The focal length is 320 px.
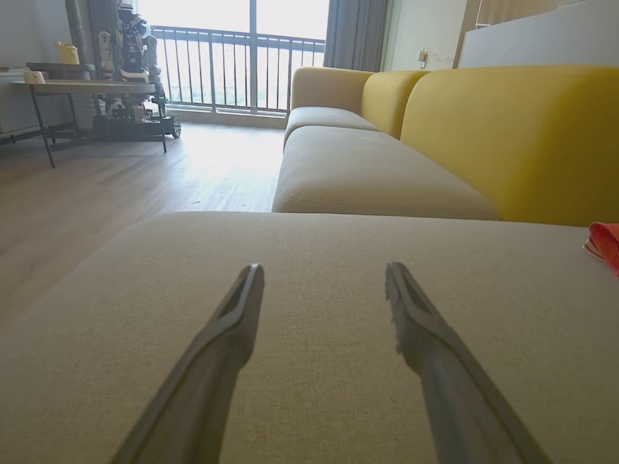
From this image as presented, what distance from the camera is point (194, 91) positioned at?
380.3 centimetres

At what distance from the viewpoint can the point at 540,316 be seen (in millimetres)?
313

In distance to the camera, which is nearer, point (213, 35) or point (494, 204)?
point (494, 204)

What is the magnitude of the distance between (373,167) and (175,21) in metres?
3.707

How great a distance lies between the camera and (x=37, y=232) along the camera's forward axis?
122.0 centimetres

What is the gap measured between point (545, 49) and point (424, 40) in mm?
1381

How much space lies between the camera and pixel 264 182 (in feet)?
6.299

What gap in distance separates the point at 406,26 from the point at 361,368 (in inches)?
124.23

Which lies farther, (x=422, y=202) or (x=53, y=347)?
(x=422, y=202)

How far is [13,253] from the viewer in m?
1.088

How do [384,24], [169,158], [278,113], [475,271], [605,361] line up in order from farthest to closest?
[278,113]
[384,24]
[169,158]
[475,271]
[605,361]

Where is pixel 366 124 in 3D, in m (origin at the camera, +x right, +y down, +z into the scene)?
(0.353, -0.662, 1.958)

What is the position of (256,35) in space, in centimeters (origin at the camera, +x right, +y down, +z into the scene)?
(-58.4, -220.2, 359.2)

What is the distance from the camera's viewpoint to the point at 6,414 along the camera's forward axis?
8.42 inches

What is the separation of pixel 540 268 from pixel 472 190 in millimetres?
506

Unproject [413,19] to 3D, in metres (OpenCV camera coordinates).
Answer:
(0.826, -1.688, 2.491)

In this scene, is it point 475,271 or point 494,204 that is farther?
point 494,204

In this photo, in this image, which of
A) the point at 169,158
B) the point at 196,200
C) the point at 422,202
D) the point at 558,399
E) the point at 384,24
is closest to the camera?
the point at 558,399

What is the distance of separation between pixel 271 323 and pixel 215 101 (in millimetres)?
4077

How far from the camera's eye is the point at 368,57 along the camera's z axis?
3.530 metres

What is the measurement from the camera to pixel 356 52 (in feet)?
11.563

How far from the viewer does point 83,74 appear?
247.0 centimetres

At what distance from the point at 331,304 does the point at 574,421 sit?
0.720ft
